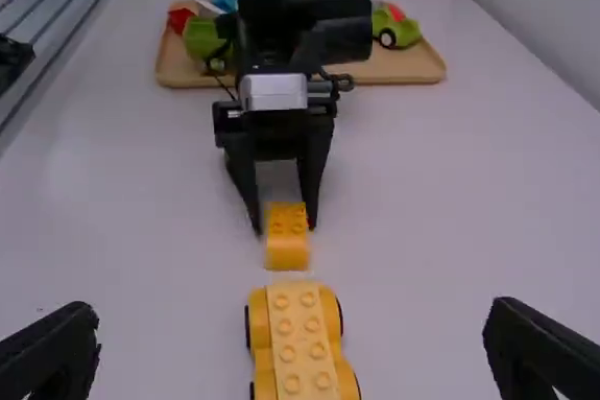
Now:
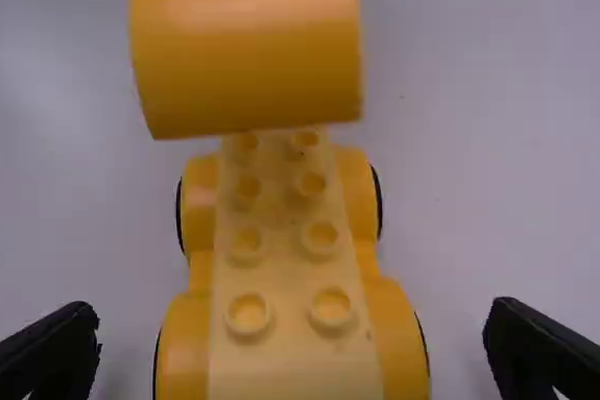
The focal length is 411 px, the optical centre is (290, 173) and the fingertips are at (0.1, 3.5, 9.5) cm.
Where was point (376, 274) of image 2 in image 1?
[340, 359]
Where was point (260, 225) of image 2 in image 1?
[293, 343]
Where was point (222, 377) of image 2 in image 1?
out of view
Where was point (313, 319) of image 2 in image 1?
[316, 384]
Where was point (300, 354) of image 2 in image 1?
out of view
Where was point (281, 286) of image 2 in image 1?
[304, 370]
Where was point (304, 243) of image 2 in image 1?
[311, 352]
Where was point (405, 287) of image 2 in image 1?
[353, 367]
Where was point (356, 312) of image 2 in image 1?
[332, 381]
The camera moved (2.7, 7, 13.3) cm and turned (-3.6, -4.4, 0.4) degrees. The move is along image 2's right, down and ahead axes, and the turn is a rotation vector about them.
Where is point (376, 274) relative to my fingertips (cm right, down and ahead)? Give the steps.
In image 1: (340, 359)
Lens distortion: too large to triangulate
Estimated depth ≈ 9.8 cm
Right of the camera = (x − centre x) × depth ÷ focal length = (376 − 290) × 9.8 ÷ 411 = 2.1 cm
Down from the camera = (y − centre y) × depth ÷ focal length = (274 − 173) × 9.8 ÷ 411 = 2.4 cm
From the fingertips = (right, down, depth) − fingertips = (2.1, 2.4, 9.8) − (0.1, 3.5, 9.5) = (2.0, -1.1, 0.3) cm
Between the fingers? maybe
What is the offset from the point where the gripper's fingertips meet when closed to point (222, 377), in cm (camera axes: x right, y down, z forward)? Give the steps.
In image 1: out of view, so can't triangulate
Estimated depth ≈ 7.5 cm
Right of the camera = (x − centre x) × depth ÷ focal length = (222 − 290) × 7.5 ÷ 411 = -1.2 cm
Down from the camera = (y − centre y) × depth ÷ focal length = (377 − 173) × 7.5 ÷ 411 = 3.7 cm
From the fingertips = (right, down, depth) − fingertips = (-1.2, 3.7, 7.5) − (0.1, 3.5, 9.5) = (-1.3, 0.2, -2.0) cm
Between the fingers? yes
